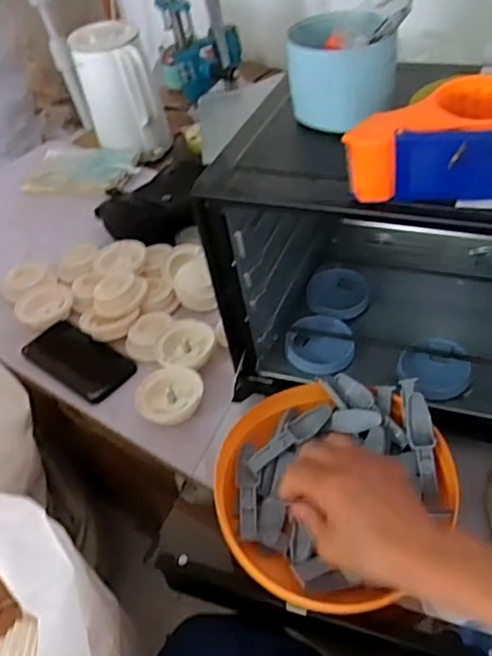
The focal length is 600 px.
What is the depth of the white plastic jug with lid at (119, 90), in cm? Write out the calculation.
Edge pixels: (98, 21), (143, 162)
Real size ~ 28.9 cm
Size in pixels = sqrt((143 - 98)**2 + (162 - 21)**2) = 148 px
Depth = focal length * real size / size in pixels = 600 * 28.9 / 148 = 117.2 cm
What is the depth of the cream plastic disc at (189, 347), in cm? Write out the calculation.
Edge pixels: (156, 345), (215, 345)
Real size ~ 7.7 cm
Size in pixels = 215 - 156 = 59 px
Depth = focal length * real size / size in pixels = 600 * 7.7 / 59 = 78.3 cm
